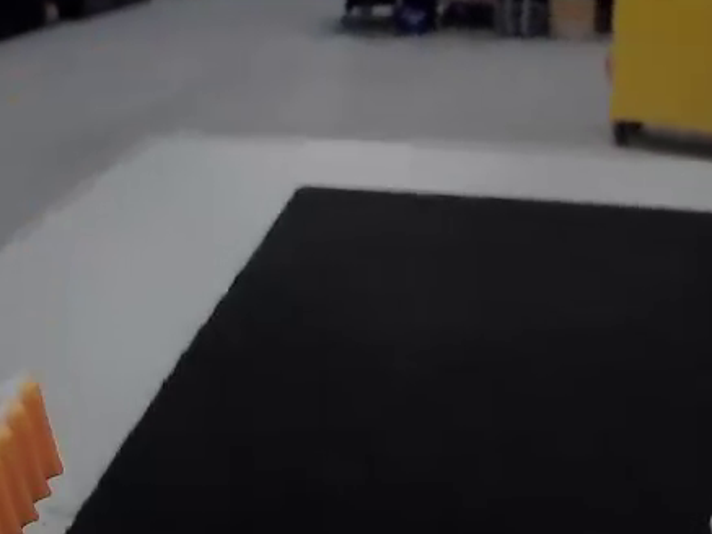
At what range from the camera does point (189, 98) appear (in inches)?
185.82

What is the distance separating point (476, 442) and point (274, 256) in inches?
11.98

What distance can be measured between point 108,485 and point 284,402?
12.6 cm

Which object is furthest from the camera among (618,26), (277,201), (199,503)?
(618,26)

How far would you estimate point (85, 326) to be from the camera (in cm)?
63.1

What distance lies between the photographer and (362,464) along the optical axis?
1.540 feet

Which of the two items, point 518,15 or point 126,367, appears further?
point 518,15

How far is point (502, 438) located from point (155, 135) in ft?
12.279

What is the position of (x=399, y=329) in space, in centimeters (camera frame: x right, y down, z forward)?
(3.0, 4.3, 62.0)

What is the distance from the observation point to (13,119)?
4419 mm

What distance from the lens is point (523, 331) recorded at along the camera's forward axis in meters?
0.617

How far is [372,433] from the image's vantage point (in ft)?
1.630

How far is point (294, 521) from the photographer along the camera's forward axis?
0.423 meters

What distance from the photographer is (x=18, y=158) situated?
3747 millimetres

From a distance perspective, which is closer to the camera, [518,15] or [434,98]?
[434,98]

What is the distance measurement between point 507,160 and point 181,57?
5150mm

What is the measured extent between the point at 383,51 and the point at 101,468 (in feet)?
19.129

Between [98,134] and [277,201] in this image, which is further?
[98,134]

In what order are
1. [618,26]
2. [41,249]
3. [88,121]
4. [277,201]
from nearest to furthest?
[41,249] < [277,201] < [618,26] < [88,121]

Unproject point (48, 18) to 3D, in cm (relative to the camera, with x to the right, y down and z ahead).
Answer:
(-287.4, -227.7, 757.3)

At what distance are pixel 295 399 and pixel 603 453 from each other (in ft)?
0.601

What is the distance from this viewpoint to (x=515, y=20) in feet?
23.166

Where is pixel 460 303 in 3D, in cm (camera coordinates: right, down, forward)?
(7.6, 2.7, 65.8)
